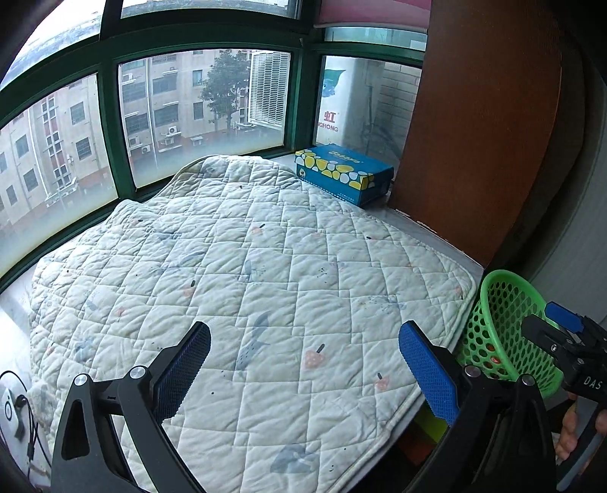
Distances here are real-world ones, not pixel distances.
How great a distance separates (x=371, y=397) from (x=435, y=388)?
20.4 centimetres

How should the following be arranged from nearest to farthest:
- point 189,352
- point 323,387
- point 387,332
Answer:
point 189,352 → point 323,387 → point 387,332

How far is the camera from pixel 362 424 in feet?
0.67

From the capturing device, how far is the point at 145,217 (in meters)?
0.44

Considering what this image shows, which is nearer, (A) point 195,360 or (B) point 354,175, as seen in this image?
(A) point 195,360

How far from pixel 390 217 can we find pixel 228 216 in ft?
1.23

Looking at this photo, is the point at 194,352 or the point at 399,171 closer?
the point at 194,352

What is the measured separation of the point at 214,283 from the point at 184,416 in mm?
206

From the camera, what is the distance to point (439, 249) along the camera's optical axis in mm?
455

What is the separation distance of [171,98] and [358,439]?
0.80 m

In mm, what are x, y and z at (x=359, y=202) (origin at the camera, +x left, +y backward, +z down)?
(-132, -527, -131)

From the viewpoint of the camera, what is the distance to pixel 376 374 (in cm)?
25.5

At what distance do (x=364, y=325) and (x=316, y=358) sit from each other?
0.279 ft

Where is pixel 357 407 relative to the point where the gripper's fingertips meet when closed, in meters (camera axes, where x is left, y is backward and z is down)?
(-0.062, -0.091, 0.136)

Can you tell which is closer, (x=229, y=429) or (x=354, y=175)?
(x=229, y=429)

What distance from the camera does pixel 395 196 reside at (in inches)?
21.08

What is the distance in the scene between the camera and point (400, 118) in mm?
983

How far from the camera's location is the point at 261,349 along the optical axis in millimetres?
273

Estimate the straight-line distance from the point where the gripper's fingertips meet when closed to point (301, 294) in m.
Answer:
0.21

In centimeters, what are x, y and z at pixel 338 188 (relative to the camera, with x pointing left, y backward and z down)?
(-8.7, -55.1, -17.0)

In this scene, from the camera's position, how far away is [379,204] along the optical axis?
57.0 centimetres

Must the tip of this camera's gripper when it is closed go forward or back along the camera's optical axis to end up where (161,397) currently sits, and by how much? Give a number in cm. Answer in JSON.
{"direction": "back", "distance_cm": 7.1}

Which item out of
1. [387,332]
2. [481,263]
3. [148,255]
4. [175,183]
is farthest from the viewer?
[175,183]

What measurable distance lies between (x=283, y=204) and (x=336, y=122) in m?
0.68

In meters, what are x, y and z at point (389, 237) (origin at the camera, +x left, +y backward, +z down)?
(-0.179, -0.461, -0.042)

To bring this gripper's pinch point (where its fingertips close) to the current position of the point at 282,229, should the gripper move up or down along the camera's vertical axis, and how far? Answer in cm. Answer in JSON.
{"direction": "up", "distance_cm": 9.0}

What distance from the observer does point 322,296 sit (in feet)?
1.13
